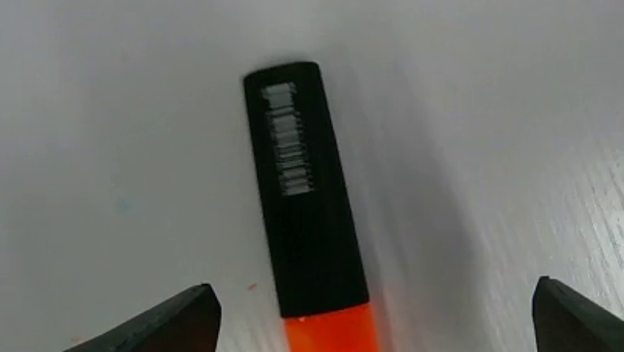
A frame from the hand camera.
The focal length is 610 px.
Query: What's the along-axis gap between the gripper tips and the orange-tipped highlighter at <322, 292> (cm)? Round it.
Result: 2 centimetres
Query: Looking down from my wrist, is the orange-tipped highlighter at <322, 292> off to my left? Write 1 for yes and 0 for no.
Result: 1
